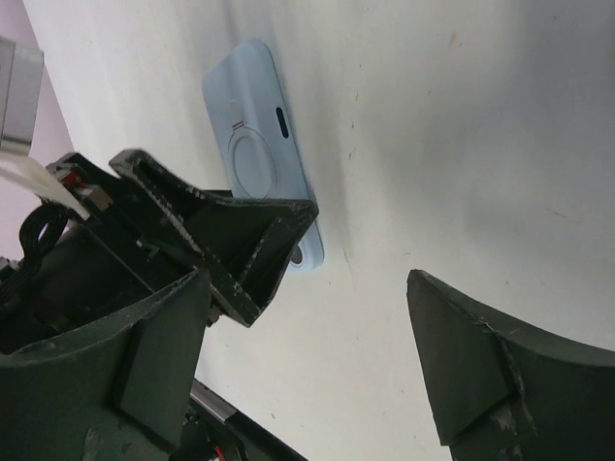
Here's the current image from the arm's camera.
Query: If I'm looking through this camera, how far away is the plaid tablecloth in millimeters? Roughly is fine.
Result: No plaid tablecloth in this image.
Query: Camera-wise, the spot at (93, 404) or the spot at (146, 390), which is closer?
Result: The spot at (93, 404).
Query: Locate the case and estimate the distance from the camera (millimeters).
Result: (251, 144), 264mm
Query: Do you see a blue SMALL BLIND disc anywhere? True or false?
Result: False.
